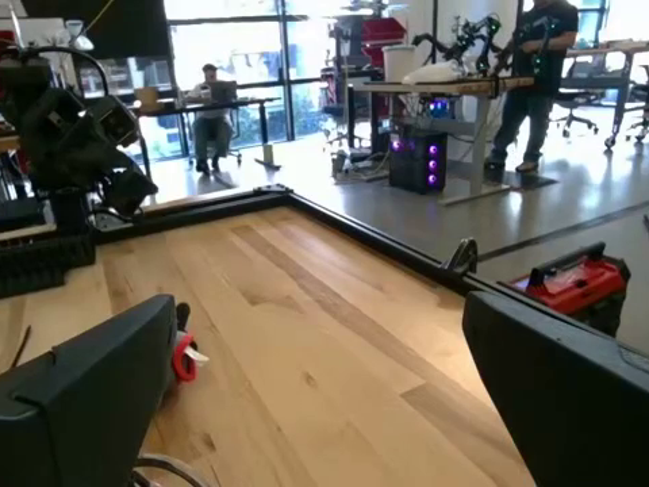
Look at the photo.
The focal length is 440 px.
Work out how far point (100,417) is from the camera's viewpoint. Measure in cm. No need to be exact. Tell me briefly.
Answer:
The range from the camera to point (100,417) is 7 centimetres.
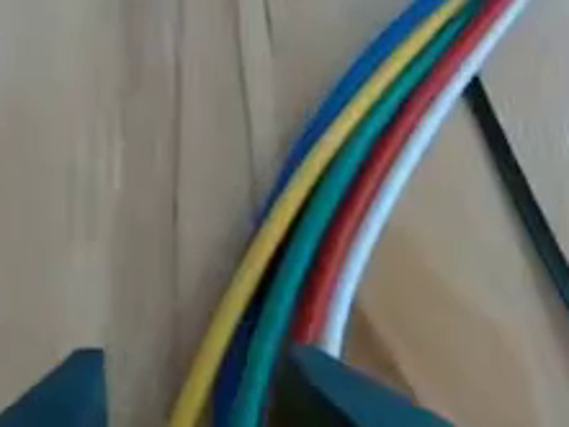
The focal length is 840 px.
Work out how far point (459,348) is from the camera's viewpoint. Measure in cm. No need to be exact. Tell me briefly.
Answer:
The range from the camera to point (459,348) is 16 centimetres.
